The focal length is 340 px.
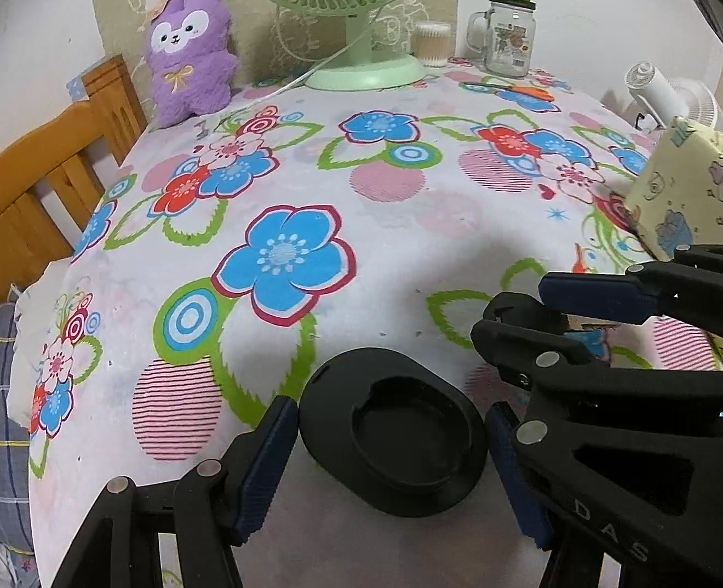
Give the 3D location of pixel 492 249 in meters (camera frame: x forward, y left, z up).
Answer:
(0.186, -0.076, 0.027)

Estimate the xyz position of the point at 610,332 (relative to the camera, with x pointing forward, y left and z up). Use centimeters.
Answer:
(14.4, -13.3, -1.9)

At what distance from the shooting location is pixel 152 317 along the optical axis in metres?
0.18

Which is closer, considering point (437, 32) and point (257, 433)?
point (257, 433)

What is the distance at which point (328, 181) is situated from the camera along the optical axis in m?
0.24

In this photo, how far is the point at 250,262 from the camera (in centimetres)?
19.5

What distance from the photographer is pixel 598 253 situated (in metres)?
0.18

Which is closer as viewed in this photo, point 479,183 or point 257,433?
point 257,433

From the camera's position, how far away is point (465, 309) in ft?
0.53

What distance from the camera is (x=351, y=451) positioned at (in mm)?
100

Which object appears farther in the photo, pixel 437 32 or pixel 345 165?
pixel 437 32

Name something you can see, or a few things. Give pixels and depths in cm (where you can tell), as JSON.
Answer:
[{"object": "glass mug jar", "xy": [512, 36]}, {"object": "purple plush toy", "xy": [189, 56]}, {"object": "green desk fan", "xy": [353, 15]}, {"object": "flowered cloth", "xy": [441, 217], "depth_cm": 20.5}]

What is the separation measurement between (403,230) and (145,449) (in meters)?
0.19

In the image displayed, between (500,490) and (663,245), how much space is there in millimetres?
199

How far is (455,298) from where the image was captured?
6.56 inches

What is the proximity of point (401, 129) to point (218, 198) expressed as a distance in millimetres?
174

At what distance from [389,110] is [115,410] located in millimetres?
350

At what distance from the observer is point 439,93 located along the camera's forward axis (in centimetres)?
35.0
